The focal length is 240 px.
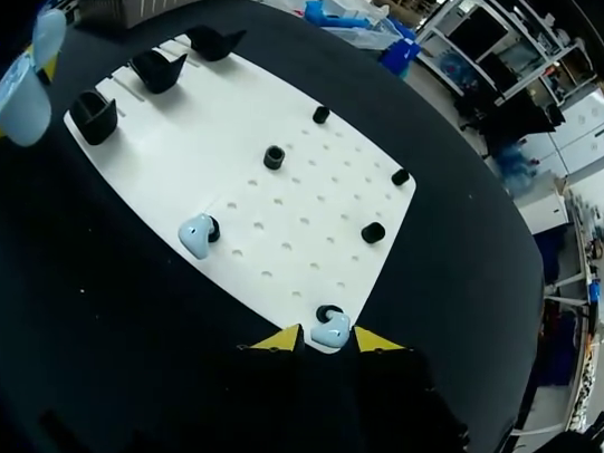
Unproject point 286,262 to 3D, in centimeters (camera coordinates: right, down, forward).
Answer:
(-0.9, 2.1, 13.3)

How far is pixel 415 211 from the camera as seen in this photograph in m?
0.188

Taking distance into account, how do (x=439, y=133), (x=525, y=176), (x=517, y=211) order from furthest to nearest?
(x=525, y=176) > (x=517, y=211) > (x=439, y=133)

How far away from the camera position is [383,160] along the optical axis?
183 mm

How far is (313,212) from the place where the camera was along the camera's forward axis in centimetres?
14.8

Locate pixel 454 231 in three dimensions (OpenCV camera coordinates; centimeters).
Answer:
(15.1, 0.3, 19.8)

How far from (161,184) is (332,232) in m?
0.113

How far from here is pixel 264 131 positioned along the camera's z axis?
15.8cm

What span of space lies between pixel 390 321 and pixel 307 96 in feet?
0.634

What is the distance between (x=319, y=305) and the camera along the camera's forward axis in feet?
0.429

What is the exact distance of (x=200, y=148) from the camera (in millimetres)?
140

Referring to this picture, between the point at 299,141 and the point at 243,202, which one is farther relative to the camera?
the point at 299,141

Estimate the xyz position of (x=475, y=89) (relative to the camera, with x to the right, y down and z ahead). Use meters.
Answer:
(1.937, -1.655, 1.838)

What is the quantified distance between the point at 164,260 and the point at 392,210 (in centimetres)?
15.9

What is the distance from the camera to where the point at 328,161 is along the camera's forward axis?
0.165m

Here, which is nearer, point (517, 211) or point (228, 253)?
point (228, 253)

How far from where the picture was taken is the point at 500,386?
15.9 centimetres

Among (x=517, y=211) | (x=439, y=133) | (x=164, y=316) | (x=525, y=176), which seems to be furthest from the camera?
(x=525, y=176)

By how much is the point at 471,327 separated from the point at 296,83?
0.963 ft

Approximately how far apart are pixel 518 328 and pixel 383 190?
289mm

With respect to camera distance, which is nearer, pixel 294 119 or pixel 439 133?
pixel 294 119

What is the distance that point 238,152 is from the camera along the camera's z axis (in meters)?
0.147

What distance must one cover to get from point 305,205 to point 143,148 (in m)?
0.120
